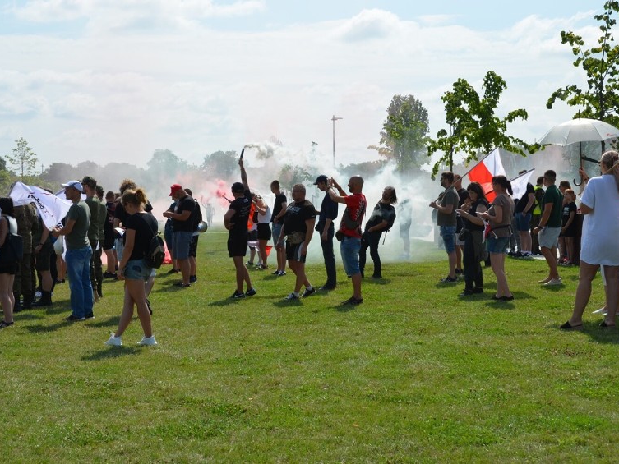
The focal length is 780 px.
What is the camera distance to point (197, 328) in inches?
396

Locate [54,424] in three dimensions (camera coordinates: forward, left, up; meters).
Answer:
(5.88, 1.93, -1.45)

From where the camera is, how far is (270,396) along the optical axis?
6.50 m

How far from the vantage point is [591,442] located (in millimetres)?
5091

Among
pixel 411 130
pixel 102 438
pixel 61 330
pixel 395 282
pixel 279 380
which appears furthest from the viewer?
pixel 411 130

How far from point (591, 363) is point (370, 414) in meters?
2.54

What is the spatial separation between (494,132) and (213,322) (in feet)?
58.3

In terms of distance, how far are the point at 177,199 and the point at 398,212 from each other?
926 centimetres

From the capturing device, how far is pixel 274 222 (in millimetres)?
15787

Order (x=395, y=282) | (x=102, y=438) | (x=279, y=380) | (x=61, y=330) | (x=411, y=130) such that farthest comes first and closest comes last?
(x=411, y=130) > (x=395, y=282) > (x=61, y=330) > (x=279, y=380) > (x=102, y=438)

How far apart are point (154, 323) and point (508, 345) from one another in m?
4.85

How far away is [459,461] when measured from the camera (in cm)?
487

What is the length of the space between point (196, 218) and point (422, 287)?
14.7 feet

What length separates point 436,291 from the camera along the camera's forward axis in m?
12.7

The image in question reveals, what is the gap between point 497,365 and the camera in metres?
7.25

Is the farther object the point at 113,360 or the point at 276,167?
the point at 276,167

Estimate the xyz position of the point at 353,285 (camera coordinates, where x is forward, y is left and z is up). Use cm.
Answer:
(1148, -65, -79)

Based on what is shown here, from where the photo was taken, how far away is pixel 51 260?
43.1 feet

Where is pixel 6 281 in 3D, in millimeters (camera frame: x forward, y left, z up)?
(10474, 4077, -665)

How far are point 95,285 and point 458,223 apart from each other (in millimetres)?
6761

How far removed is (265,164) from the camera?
54554 mm

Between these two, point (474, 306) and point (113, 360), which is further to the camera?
point (474, 306)
